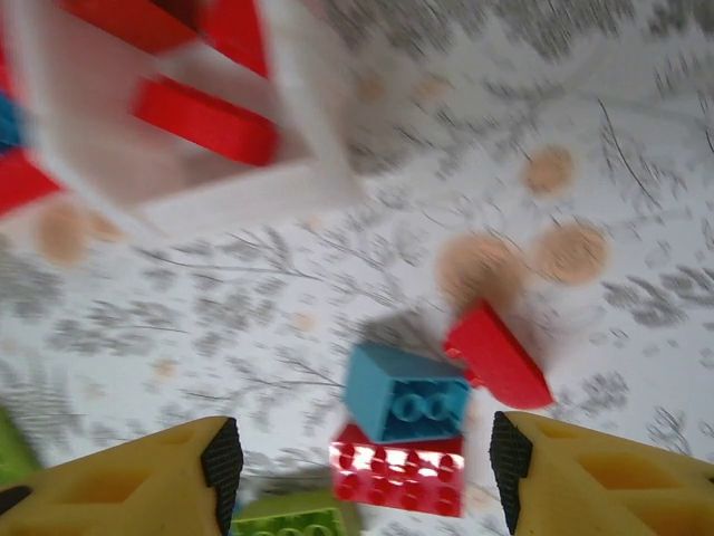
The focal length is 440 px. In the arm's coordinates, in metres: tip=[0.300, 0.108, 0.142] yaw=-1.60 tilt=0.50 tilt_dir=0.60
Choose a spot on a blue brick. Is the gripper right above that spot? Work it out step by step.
Blue brick: at (404, 393)
Going straight down, the gripper lands at: (440, 329)
Gap right in the image: about -0.013 m
Gap up in the image: about -0.025 m
Image right, in the arm's axes = (cos(yaw), sin(yaw)) = (cos(-1.60), sin(-1.60)) = (-0.029, -1.000)
Image up, in the arm's axes = (-sin(yaw), cos(yaw)) = (1.000, -0.029)
Move = gap right * image right + gap up * image up = -0.013 * (-0.029, -1.000) + (-0.025) * (1.000, -0.029) = (-0.025, 0.014) m
Target = tip + move = (0.300, 0.108) + (-0.025, 0.014) = (0.275, 0.122) m
Length of the move = sqrt((-0.025)^2 + 0.014^2) = 0.029 m
Lined up (within 0.02 m)? 0.029 >= 0.02, so no
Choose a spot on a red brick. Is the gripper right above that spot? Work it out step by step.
Red brick: at (401, 475)
Going straight down, the gripper lands at: (440, 329)
Gap right in the image: about -0.017 m
Gap up in the image: about -0.068 m
Image right, in the arm's axes = (cos(yaw), sin(yaw)) = (cos(-1.60), sin(-1.60)) = (-0.029, -1.000)
Image up, in the arm's axes = (-sin(yaw), cos(yaw)) = (1.000, -0.029)
Move = gap right * image right + gap up * image up = -0.017 * (-0.029, -1.000) + (-0.068) * (1.000, -0.029) = (-0.068, 0.019) m
Target = tip + move = (0.300, 0.108) + (-0.068, 0.019) = (0.232, 0.127) m
Length of the move = sqrt((-0.068)^2 + 0.019^2) = 0.071 m
Lined up (within 0.02 m)? 0.071 >= 0.02, so no
